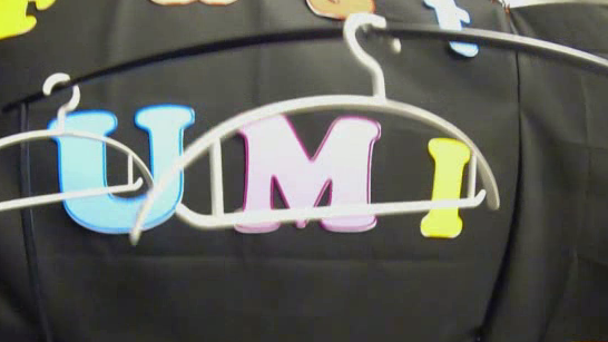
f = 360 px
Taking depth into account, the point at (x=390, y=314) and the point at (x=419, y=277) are 5.5 in apart.
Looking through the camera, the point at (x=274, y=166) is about 31.3 in away.
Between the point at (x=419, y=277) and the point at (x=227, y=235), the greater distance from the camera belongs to the point at (x=419, y=277).
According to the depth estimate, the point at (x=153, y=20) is 28.9 in from the camera.
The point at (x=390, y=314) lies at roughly 34.4 in from the camera.
